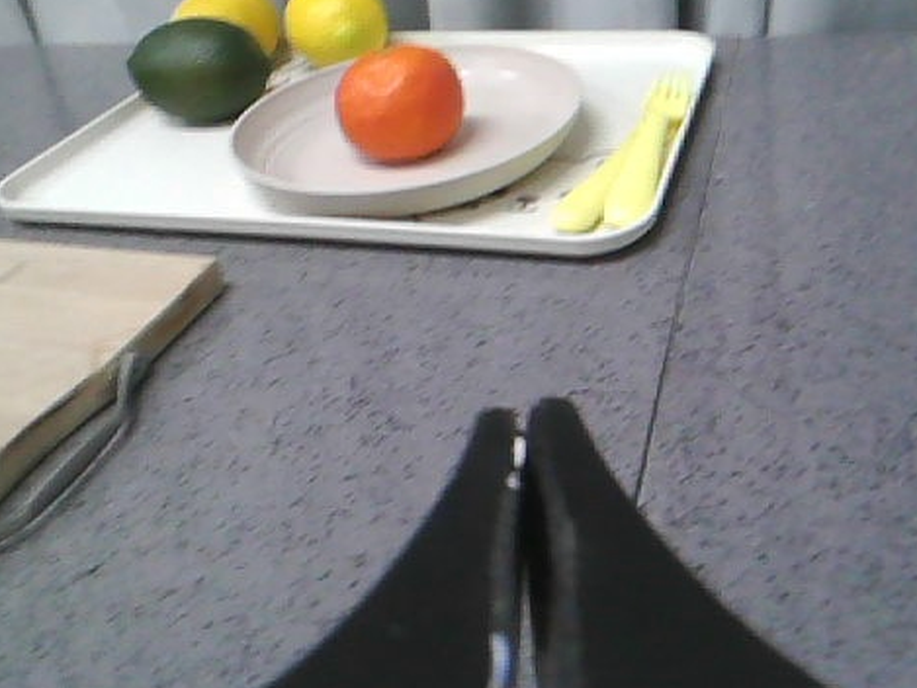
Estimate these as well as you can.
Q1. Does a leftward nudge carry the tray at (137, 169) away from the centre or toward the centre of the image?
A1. away from the centre

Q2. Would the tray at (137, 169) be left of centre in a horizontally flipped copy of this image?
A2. no

